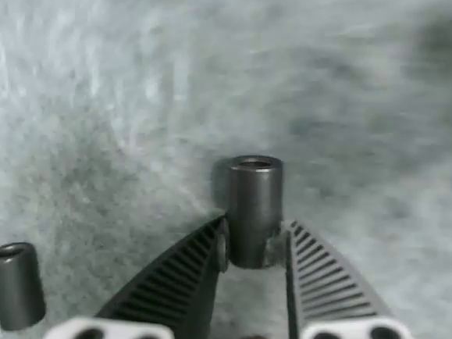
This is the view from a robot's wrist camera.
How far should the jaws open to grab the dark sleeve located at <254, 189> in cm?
1.9 cm
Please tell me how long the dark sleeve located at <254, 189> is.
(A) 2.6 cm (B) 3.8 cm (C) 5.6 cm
(B) 3.8 cm
